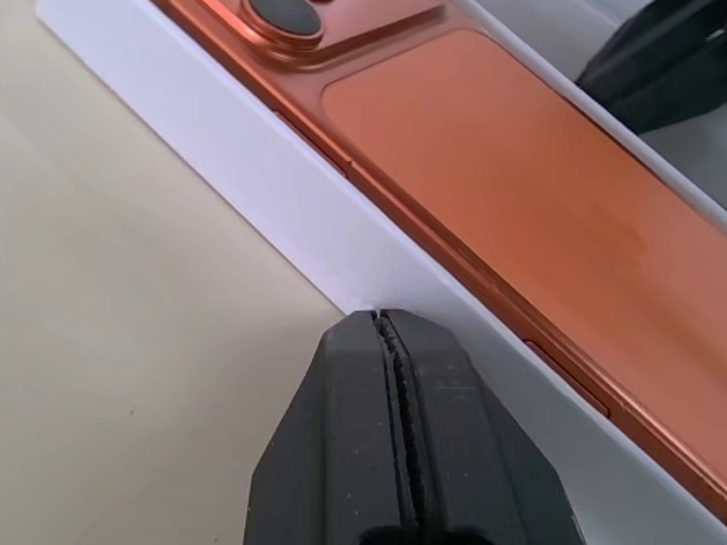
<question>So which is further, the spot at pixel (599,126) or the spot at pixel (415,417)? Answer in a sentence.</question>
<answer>The spot at pixel (599,126) is further.</answer>
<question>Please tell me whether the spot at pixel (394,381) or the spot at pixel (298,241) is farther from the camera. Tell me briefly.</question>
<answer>The spot at pixel (298,241), I'd say.</answer>
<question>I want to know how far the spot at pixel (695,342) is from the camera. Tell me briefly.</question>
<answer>About 11.3 centimeters from the camera.</answer>
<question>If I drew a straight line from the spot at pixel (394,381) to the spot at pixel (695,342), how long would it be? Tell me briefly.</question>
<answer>Estimated: 6.7 centimeters.</answer>
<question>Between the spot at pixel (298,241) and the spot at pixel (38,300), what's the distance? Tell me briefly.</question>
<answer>approx 4.1 centimeters</answer>
